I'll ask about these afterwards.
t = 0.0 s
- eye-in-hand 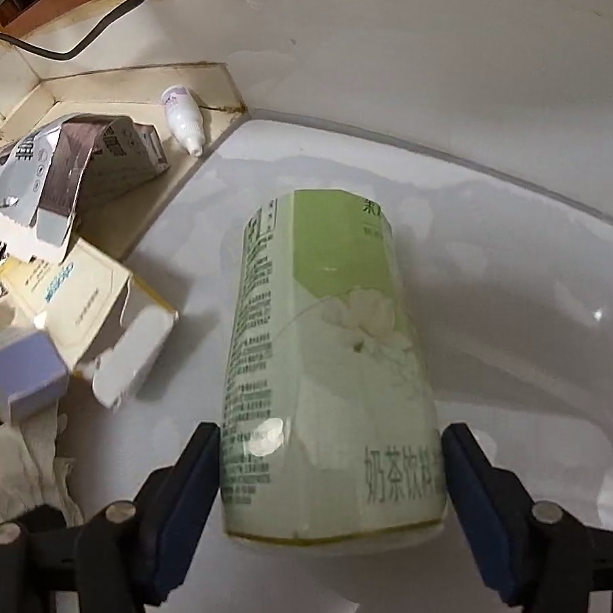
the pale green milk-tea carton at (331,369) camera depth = 10 cm
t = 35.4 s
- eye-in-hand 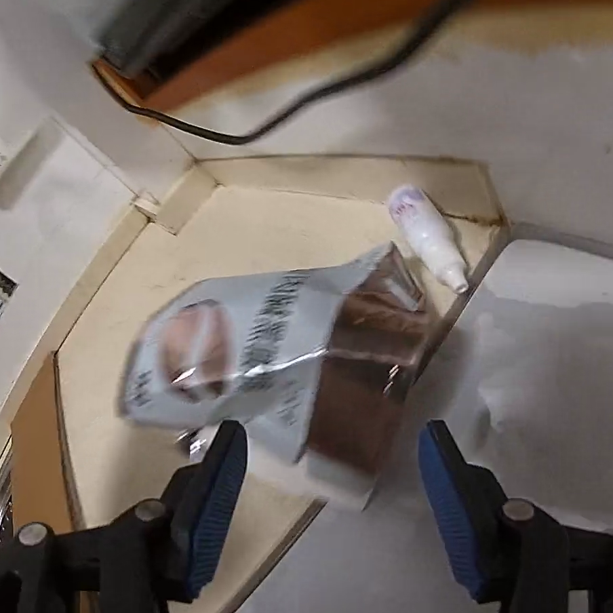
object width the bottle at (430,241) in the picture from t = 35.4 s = 2 cm
